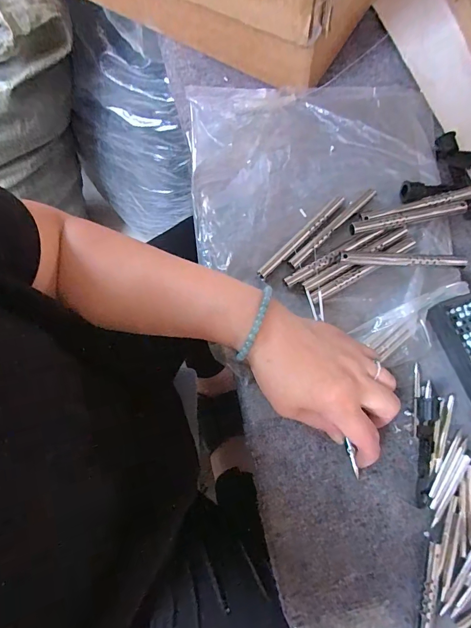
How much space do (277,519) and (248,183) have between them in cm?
29.9

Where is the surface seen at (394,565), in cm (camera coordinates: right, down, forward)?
(12.1, 19.1, 27.1)

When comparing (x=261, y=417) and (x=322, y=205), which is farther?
(x=322, y=205)

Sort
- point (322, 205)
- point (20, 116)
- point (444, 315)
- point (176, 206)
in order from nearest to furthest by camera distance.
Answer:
1. point (444, 315)
2. point (322, 205)
3. point (20, 116)
4. point (176, 206)

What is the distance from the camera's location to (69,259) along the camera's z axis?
288 mm

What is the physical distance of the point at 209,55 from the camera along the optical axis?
1.328 feet

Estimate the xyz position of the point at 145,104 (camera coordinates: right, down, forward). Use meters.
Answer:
(-0.145, -0.337, 0.596)

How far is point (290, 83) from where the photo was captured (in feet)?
1.22

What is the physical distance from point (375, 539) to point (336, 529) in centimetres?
3.0

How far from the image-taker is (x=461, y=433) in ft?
0.95

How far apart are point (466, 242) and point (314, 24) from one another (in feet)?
0.75

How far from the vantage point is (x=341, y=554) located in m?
0.27

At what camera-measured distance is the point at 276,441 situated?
0.968 ft

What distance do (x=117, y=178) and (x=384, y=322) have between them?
2.287 ft

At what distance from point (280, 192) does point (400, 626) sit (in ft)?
1.20

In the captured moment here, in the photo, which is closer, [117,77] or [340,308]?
[340,308]

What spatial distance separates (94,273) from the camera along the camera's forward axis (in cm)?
28.8

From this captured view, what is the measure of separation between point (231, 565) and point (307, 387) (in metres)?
0.32

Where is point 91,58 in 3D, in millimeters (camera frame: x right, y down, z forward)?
(-218, -387, 563)

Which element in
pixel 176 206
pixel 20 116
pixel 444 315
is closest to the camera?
pixel 444 315

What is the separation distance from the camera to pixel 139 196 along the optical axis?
31.88 inches

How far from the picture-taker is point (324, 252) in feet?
1.09

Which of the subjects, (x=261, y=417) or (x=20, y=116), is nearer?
(x=261, y=417)
